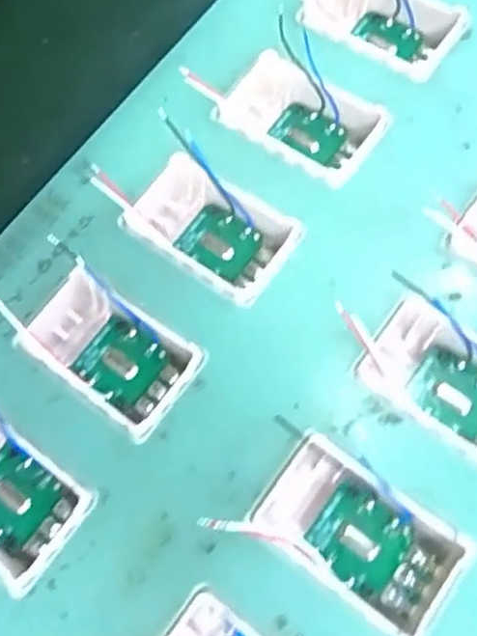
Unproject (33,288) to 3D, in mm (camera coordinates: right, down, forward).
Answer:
(-41, -6, 133)

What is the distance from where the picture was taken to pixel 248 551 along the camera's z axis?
11.4 centimetres

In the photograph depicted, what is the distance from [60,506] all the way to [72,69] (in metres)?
0.127

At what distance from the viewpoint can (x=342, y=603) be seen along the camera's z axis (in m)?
0.111

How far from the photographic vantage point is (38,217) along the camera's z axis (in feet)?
0.455

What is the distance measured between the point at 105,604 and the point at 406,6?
14.2cm

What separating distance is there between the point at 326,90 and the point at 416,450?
0.078 metres

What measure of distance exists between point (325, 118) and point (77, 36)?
0.088 m

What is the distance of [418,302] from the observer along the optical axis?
12.8 cm

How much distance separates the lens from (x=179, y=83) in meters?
0.149

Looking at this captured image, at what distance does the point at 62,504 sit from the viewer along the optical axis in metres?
0.126

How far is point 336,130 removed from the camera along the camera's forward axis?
0.153 meters

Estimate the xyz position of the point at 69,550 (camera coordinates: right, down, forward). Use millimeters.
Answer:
(-29, 40, 115)

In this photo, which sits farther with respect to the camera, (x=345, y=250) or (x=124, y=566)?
(x=345, y=250)

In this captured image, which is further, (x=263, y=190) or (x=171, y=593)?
(x=263, y=190)

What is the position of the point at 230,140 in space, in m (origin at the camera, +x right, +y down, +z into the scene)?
(-0.002, -0.038, 0.144)

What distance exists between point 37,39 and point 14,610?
158 mm

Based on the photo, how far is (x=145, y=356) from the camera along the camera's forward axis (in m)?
0.135

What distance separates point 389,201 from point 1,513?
9.7cm

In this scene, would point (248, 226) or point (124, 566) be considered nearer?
point (124, 566)

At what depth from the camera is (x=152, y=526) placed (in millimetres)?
116
